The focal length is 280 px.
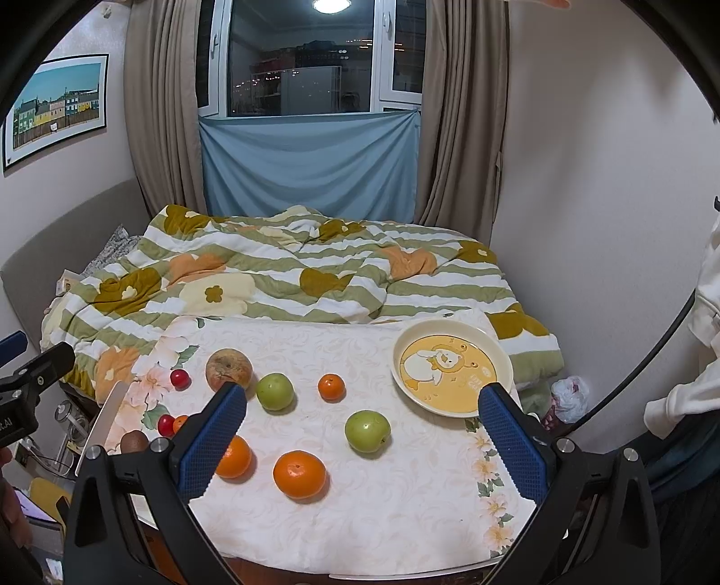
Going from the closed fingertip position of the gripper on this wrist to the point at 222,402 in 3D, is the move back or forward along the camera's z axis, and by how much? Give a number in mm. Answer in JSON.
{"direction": "back", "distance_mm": 41}

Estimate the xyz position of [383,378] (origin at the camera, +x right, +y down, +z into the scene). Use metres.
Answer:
(0.034, 0.108, 0.417)

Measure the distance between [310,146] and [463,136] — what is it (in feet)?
2.777

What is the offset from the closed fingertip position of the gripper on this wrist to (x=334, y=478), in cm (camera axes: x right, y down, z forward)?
(-3.3, 16.9, 15.9)

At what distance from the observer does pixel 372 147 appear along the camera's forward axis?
1.375 m

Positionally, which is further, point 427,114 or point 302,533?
point 427,114

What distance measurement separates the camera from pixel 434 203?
140.8 cm

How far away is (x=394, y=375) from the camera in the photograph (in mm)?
379

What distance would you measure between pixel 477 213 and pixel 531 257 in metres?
0.532

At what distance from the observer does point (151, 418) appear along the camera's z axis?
1.033 ft

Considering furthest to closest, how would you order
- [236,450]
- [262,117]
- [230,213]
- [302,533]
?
[230,213], [262,117], [236,450], [302,533]

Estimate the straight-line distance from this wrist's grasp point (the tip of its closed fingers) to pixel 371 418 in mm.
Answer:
205

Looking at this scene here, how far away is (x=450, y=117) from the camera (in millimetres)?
1077

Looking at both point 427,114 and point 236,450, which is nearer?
point 236,450

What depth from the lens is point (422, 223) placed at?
1531mm

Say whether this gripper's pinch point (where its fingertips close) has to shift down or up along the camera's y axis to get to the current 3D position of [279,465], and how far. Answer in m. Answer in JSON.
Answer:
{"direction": "down", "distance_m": 0.137}

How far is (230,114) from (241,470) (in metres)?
1.774

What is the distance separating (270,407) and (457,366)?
11.66 inches

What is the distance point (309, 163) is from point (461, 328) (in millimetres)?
1382

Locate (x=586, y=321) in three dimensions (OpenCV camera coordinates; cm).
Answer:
(73.4, 4.2, 67.7)

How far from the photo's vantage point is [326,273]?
924 mm

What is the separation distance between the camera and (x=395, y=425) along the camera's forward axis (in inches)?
13.82

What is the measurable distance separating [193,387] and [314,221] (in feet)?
3.533

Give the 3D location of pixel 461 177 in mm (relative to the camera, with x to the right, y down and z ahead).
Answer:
(551, -722, 1330)

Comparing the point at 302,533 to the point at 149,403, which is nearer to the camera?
the point at 302,533

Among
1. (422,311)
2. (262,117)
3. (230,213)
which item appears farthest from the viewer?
(230,213)

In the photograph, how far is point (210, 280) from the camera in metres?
0.857
